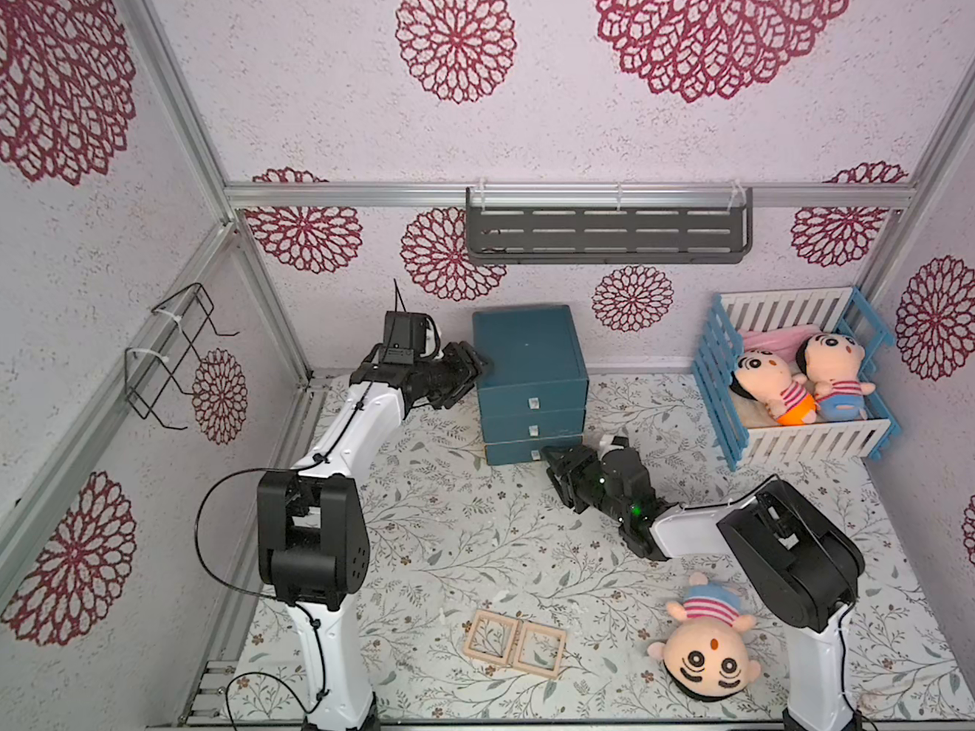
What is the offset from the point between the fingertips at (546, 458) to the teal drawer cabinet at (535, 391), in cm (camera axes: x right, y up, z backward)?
-2.1, 11.5, 2.8
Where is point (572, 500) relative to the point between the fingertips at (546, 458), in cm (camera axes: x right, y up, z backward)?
4.0, -6.6, 6.5
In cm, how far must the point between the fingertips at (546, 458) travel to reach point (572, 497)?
10.2
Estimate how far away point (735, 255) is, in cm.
95.4
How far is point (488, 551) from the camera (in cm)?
96.4
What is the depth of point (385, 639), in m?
0.87
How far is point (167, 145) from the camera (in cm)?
83.9
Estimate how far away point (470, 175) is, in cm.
94.2
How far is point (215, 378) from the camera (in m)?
0.96
